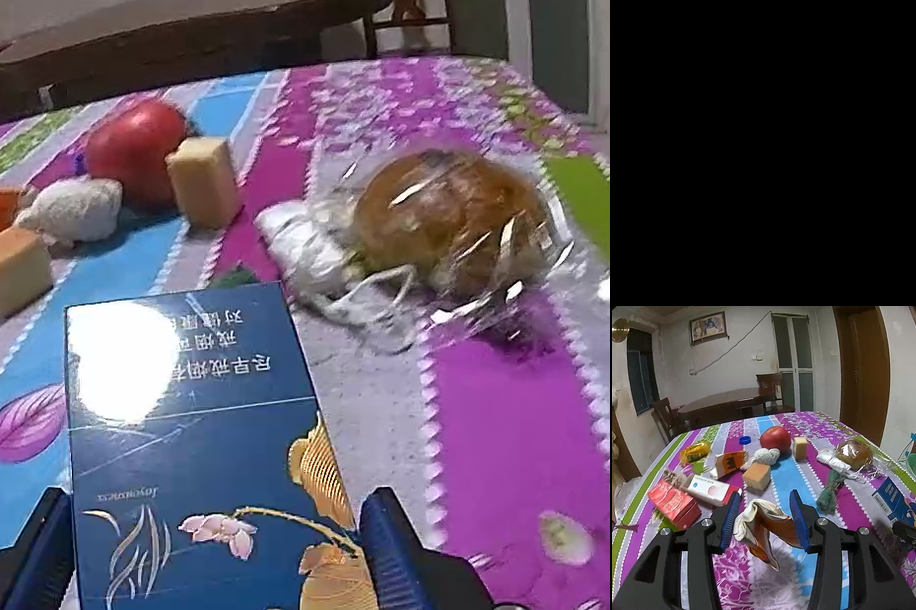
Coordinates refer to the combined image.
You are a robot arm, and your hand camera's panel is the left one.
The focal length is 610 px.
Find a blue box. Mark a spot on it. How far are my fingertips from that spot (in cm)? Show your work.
Where the fingertips would meet: at (224, 514), depth ≈ 12.9 cm
Blue box: at (211, 511), depth ≈ 11.5 cm
Ahead = object depth - fingertip depth = 11.5 - 12.9 = -1.4 cm
Right of the fingertips ≈ -0.3 cm
Down from the fingertips ≈ -0.4 cm
Distance = √(ahead² + right² + down²) = √((-1.4)² + (-0.3)² + (-0.4)²) = 1.5 cm
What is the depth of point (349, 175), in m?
0.386
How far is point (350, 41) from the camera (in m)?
2.118
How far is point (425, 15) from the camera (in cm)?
199.3
